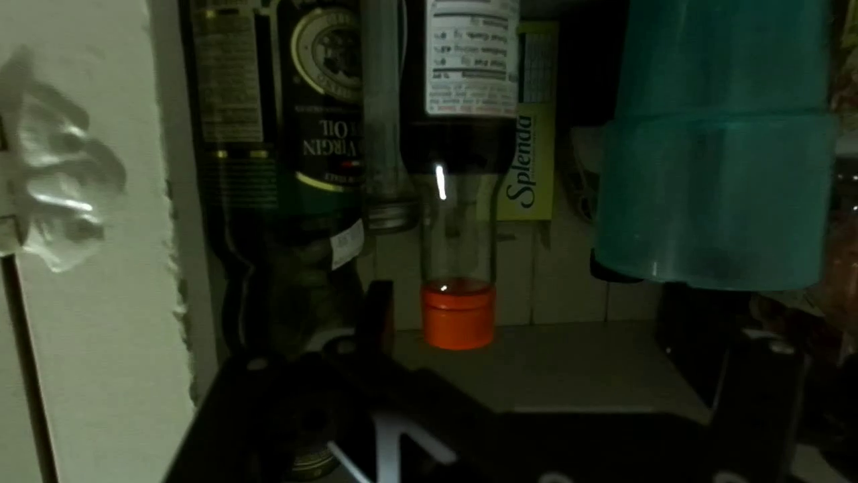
Input: Viewing this photo the right way up, on which side of the dark oil bottle near (272, 49) does the orange-red cap near (457, 306) appear: right or left?
[a] left
[b] right
Output: b
Input: Counting sideways only, which of the orange-red cap near (457, 306) or the dark oil bottle near (272, 49) sits farther from the right side of the frame?
[a] the dark oil bottle
[b] the orange-red cap
Output: a
